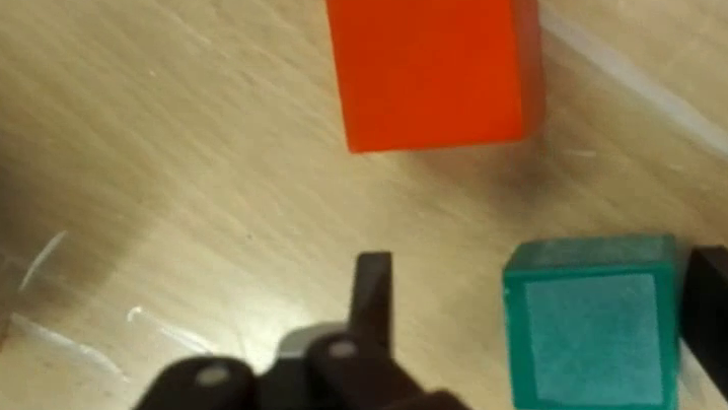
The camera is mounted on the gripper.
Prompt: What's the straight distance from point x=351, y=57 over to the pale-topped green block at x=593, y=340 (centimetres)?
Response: About 7.9 centimetres apart.

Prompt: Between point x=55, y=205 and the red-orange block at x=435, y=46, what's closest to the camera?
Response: The red-orange block at x=435, y=46 is nearer the lens.

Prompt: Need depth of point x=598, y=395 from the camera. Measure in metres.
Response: About 0.152 metres from the camera.

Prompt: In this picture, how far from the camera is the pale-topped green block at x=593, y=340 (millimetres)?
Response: It's about 151 millimetres away.

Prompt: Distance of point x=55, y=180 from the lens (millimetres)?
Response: Depth: 237 millimetres.

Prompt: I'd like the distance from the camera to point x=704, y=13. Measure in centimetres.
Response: Estimated at 16.3 centimetres.

